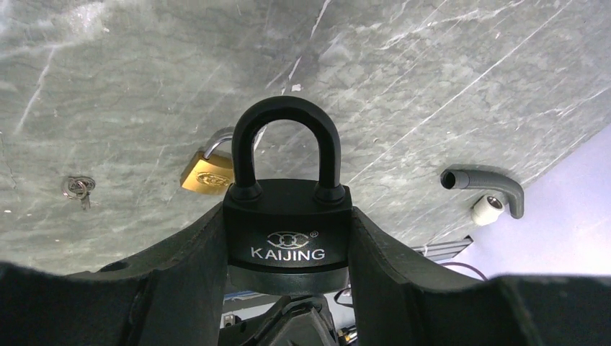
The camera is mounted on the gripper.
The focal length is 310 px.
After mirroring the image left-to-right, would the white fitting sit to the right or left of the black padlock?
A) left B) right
A
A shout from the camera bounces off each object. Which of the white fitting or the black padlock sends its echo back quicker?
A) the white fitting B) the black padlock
B
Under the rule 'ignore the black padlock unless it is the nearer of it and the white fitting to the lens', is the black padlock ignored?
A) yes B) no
B
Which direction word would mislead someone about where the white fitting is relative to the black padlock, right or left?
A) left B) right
A
